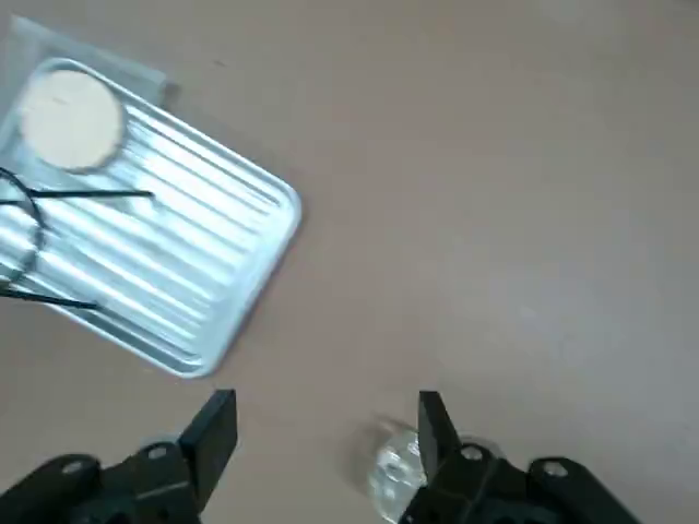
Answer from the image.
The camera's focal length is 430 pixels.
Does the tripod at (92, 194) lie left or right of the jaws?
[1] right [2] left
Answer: 2
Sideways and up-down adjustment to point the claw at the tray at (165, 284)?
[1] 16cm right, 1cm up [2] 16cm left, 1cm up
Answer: 2
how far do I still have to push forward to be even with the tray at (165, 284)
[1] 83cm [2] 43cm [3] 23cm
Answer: 3
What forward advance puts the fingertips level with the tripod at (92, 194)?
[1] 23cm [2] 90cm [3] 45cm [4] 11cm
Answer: 1
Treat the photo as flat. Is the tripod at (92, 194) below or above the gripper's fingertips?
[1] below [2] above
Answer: 2
